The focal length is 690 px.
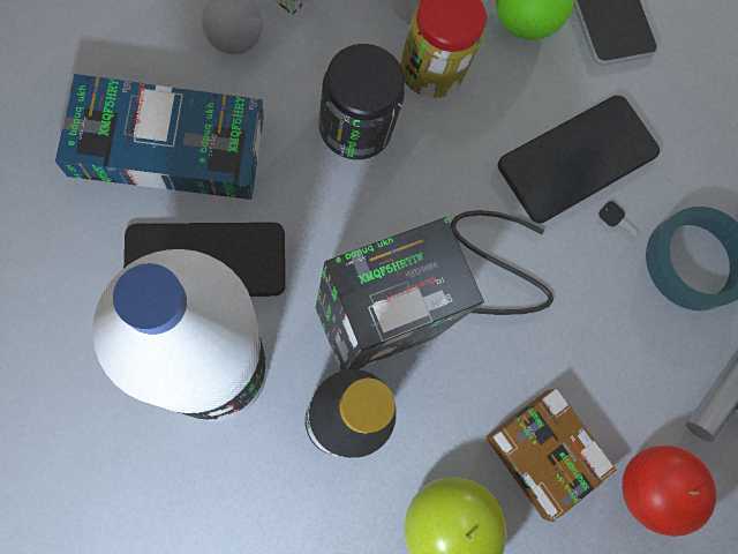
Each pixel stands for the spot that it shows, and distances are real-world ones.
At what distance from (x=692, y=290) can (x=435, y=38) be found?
33.4 cm

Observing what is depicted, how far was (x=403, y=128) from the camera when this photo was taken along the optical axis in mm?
685

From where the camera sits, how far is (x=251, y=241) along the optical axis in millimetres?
632

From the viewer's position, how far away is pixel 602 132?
700mm

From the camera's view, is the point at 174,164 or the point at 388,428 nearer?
the point at 388,428

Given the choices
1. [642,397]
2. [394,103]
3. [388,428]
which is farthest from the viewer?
[642,397]

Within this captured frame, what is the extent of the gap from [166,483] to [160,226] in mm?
223

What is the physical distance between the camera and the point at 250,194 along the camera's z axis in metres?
0.64

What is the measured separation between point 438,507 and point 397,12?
0.48 meters

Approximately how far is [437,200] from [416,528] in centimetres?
30.1

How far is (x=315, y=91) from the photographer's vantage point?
68.4cm

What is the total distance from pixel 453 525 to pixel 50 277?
1.321ft

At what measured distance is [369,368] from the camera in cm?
62.5

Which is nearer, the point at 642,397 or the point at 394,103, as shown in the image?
the point at 394,103

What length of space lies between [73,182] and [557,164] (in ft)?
1.51

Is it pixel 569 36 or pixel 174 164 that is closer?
pixel 174 164

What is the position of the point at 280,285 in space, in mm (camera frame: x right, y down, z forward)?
(-79, 8, 626)

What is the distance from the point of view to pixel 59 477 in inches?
22.63

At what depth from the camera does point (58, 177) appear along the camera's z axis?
2.081 ft

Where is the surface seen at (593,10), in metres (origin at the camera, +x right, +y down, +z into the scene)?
(0.237, -0.281, 0.733)

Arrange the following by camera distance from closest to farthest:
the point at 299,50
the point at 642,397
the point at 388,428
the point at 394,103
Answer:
the point at 388,428 → the point at 394,103 → the point at 642,397 → the point at 299,50

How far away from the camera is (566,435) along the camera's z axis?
603 mm

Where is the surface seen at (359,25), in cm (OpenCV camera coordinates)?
(-1.0, -25.5, 70.7)
